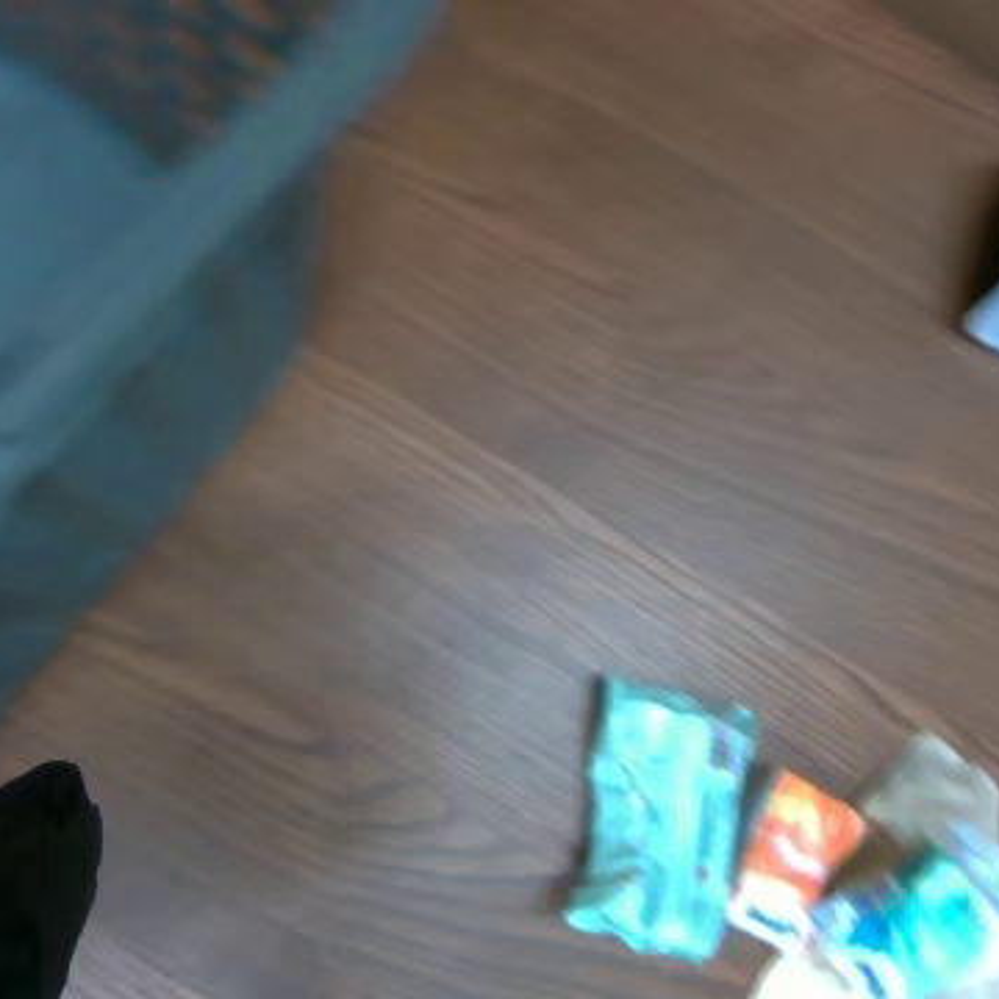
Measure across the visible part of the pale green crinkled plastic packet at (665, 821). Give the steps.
Physical size ≈ 6.8 cm
Opposite edges: (591, 810), (736, 833)
Apparent size = √((736 − 591)² + (833 − 810)²) = 147 px
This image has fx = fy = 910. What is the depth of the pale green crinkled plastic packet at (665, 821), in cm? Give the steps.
Distance = focal length × physical size / apparent size = 910 × 6.8 / 147 = 42.1 cm
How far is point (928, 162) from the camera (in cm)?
54.6
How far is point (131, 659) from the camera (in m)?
0.420
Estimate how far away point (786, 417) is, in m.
0.499
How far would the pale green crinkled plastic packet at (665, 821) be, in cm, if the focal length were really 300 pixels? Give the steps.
Distance = focal length × physical size / apparent size = 300 × 6.8 / 147 = 13.9 cm
